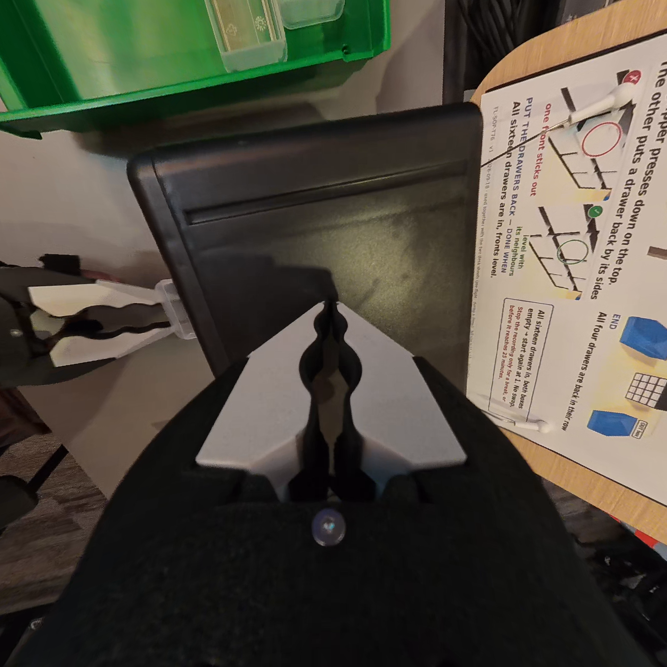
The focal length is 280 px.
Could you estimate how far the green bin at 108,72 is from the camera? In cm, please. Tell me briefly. 25.3 cm from the camera.
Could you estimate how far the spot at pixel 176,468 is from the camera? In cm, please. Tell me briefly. 6.3 cm from the camera.
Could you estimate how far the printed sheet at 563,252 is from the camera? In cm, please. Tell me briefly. 19.5 cm from the camera.
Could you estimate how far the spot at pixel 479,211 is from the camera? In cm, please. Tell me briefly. 22.1 cm from the camera.
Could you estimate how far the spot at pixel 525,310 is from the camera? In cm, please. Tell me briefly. 22.6 cm from the camera.
